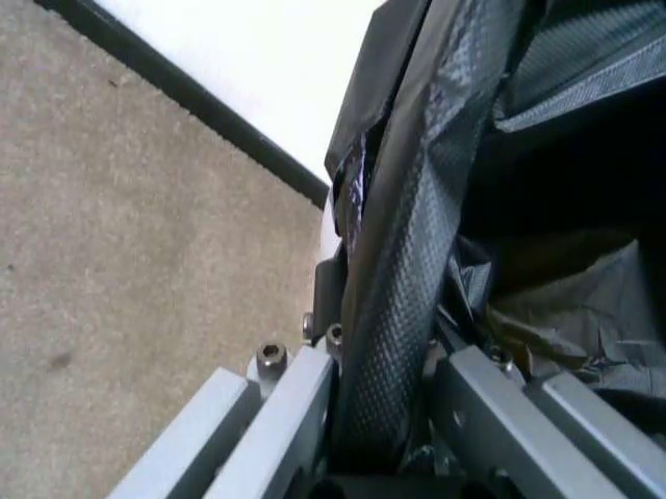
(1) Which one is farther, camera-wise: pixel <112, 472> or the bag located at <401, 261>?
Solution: Pixel <112, 472>
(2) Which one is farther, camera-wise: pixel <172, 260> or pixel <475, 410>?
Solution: Pixel <172, 260>
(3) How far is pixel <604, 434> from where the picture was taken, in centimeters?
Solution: 6.5cm
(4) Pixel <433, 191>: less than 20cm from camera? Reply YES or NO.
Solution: YES
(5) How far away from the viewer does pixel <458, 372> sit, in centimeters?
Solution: 8.0cm
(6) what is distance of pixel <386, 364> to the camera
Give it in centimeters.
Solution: 7.4cm
